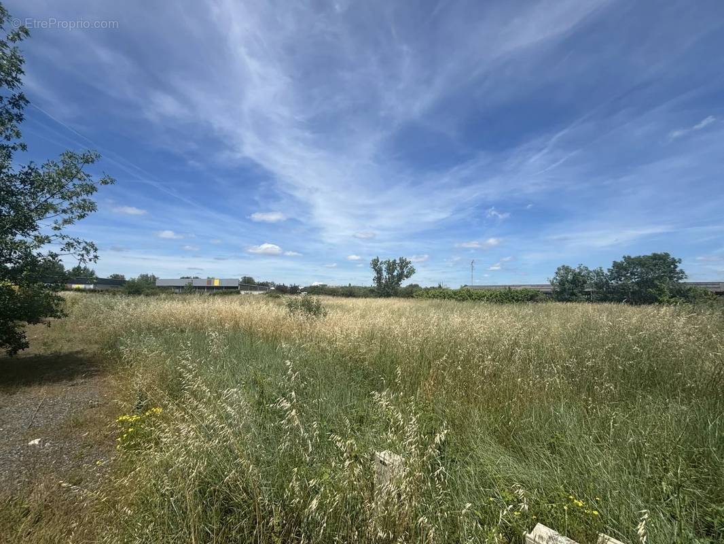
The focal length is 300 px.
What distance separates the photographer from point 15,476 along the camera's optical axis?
9.77ft

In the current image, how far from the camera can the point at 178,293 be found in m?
27.0

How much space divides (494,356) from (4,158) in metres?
9.91

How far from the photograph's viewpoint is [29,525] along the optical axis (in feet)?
7.57

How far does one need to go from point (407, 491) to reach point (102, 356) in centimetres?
956

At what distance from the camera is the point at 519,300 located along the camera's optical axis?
25.0 metres

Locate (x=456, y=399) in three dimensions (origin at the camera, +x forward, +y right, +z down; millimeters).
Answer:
(3455, 1109, 1491)

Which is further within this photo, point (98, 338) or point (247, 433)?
point (98, 338)

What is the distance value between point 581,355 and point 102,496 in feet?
20.2

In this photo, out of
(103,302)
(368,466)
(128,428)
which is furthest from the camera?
(103,302)

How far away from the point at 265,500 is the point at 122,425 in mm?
3182

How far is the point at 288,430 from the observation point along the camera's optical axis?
8.71 feet

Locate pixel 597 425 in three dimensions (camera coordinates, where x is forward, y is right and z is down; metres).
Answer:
(2.73, 2.18, 1.42)

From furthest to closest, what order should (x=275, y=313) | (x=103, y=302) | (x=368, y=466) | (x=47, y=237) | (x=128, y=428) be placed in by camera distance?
(x=103, y=302) > (x=275, y=313) > (x=47, y=237) > (x=128, y=428) > (x=368, y=466)

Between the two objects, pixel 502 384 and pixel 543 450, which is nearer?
pixel 543 450

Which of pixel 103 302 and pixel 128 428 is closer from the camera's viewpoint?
pixel 128 428

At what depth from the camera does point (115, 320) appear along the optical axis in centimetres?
1019

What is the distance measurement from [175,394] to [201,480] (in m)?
2.84

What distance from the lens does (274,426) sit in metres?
2.79

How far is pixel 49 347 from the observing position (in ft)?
29.4

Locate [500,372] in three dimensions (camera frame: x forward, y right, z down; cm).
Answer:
(417, 195, 142)

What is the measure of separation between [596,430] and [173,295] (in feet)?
85.9

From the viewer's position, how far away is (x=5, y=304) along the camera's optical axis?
5.59 meters
